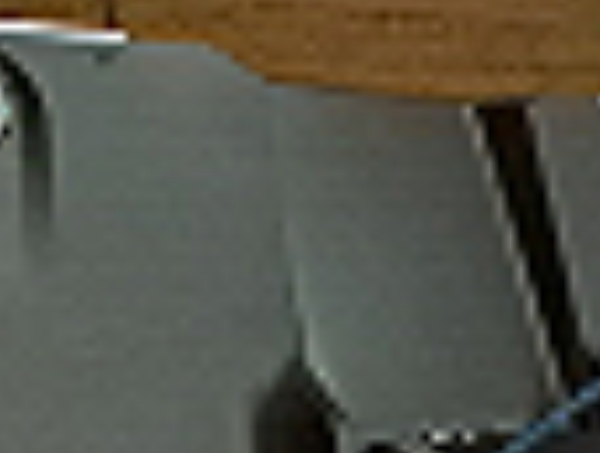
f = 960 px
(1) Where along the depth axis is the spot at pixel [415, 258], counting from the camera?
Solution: 23.8 inches
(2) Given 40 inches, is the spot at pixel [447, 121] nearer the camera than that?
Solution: yes
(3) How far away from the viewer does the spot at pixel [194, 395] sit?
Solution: 18.8 inches
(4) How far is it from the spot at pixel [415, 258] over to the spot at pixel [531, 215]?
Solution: 3.6 inches
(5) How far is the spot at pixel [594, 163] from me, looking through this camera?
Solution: 25.8 inches
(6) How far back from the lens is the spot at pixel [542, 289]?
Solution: 24.3 inches
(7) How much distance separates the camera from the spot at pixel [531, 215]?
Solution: 25.0 inches
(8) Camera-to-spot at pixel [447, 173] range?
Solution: 25.7 inches
